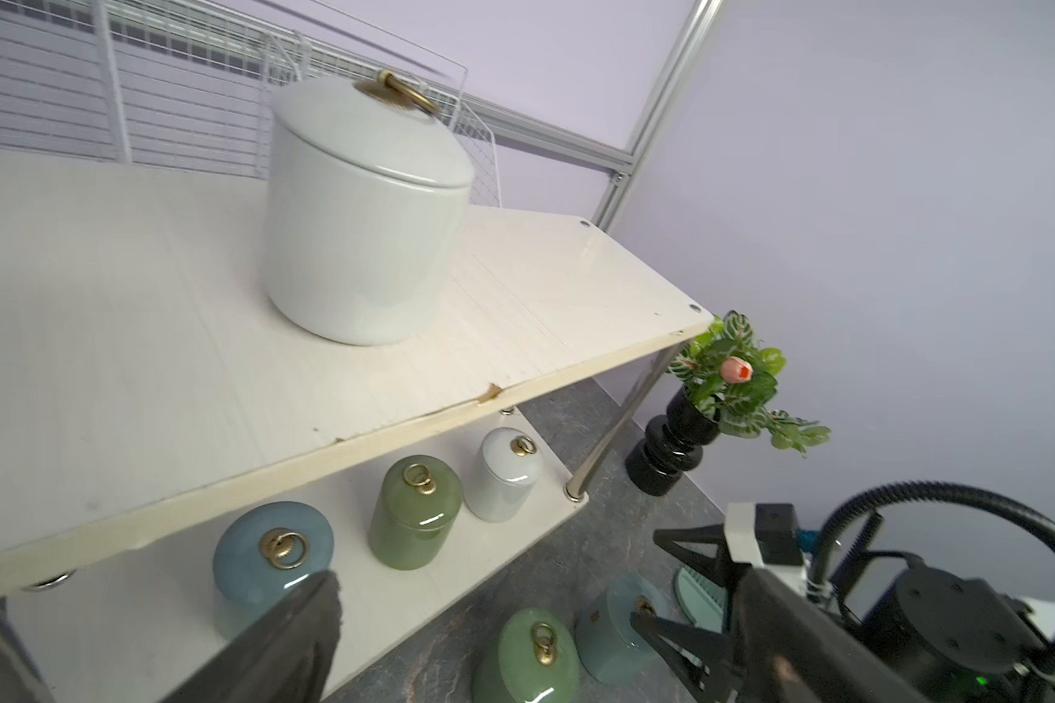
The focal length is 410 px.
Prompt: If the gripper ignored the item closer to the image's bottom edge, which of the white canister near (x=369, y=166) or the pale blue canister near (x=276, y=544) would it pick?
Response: the white canister

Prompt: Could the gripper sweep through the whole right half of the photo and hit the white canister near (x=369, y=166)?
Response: no

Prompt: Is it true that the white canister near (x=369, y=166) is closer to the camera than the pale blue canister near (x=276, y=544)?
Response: yes

